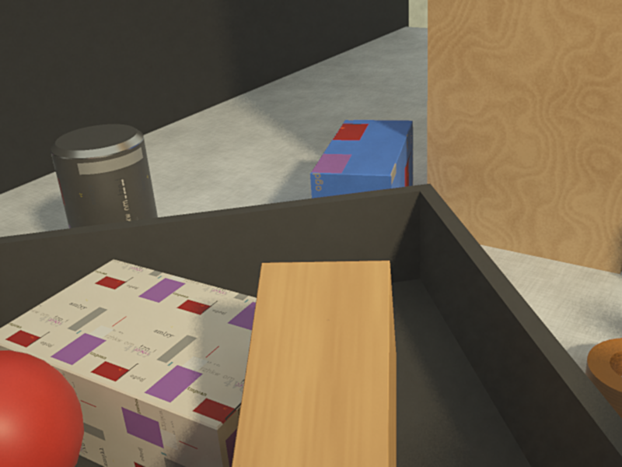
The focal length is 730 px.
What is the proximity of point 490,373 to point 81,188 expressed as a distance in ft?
0.99

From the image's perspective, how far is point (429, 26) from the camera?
0.55 metres

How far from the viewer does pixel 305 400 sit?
0.27 m

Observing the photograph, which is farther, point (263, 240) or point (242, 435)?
point (263, 240)

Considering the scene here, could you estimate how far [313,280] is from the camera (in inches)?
11.97

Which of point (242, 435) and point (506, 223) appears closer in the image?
point (242, 435)

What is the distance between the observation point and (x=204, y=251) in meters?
0.51

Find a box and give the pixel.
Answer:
[146,363]

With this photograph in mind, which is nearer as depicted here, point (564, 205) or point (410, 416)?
point (410, 416)

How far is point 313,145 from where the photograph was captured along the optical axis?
84.5 cm

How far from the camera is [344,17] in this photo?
124.4cm

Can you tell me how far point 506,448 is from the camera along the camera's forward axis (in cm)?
38.5

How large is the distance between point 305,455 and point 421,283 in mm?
302

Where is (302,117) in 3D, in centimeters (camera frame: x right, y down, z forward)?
(-1.2, -15.1, 94.5)

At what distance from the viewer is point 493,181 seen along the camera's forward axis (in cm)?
56.8

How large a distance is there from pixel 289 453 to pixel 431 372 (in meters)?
0.21

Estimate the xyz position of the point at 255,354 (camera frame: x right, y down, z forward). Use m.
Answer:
(-0.022, 0.047, 0.285)

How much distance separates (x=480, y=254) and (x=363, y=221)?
0.372 feet
